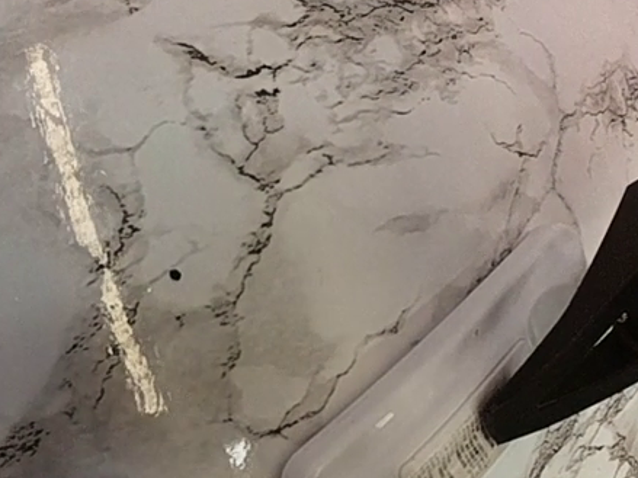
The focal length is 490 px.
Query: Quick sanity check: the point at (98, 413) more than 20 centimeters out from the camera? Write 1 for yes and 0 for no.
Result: 0
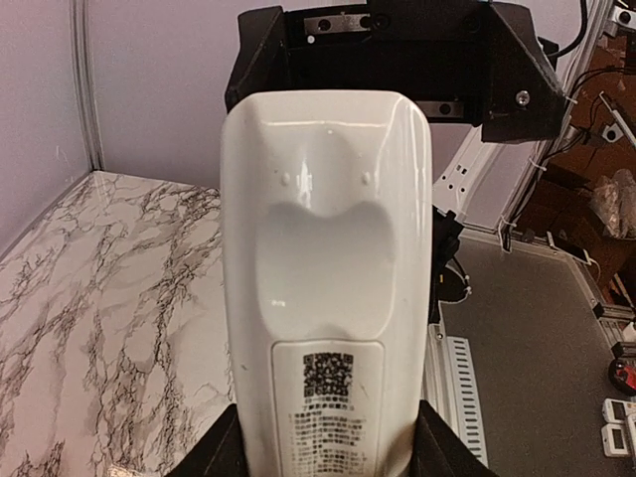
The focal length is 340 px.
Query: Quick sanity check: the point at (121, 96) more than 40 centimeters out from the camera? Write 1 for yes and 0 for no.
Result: 1
